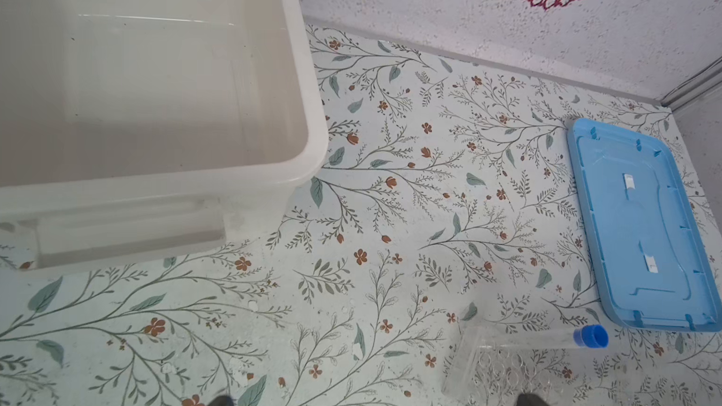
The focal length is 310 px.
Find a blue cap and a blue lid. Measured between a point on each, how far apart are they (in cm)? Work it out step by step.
Blue cap: pixel (590, 336), depth ≈ 23.1 cm
Blue lid: pixel (649, 258), depth ≈ 51.1 cm
Difference in the image plane ≈ 28.5 cm
Depth difference = 51.1 - 23.1 = 28.0 cm
Total distance = sqrt(difference in the image plane^2 + depth difference^2) = sqrt(28.5^2 + 28.0^2) = 40.0 cm
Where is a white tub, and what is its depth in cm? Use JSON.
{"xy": [142, 135], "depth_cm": 34.0}
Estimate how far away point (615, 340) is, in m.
0.45
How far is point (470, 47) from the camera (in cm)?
55.7
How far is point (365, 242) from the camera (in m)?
0.38
